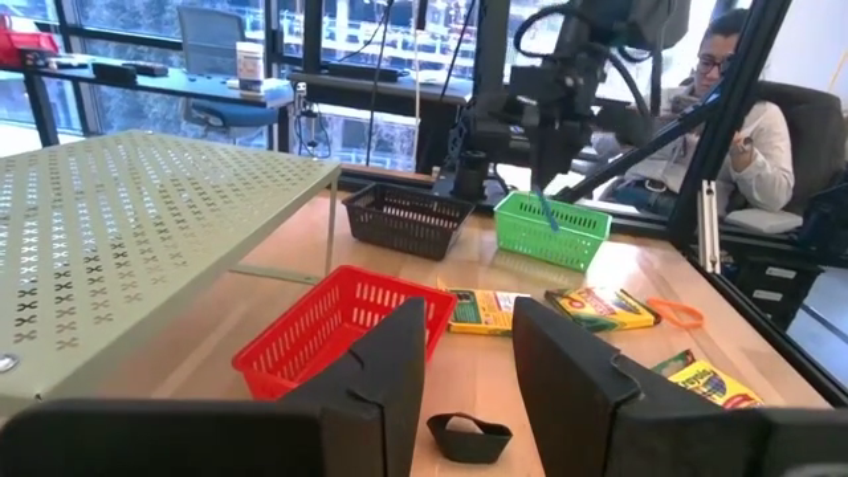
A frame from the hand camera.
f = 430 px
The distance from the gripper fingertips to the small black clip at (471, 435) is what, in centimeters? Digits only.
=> 20.7
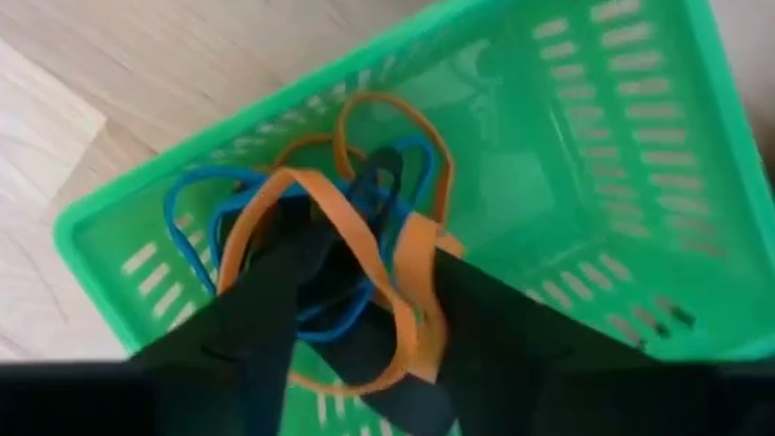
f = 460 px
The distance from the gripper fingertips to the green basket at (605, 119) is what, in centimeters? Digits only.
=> 8.8
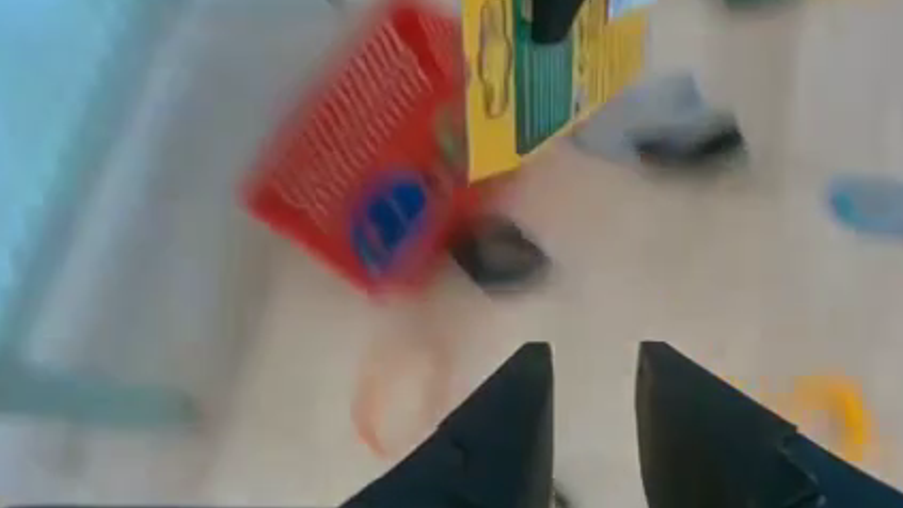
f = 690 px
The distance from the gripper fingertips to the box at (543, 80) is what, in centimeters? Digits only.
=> 12.0
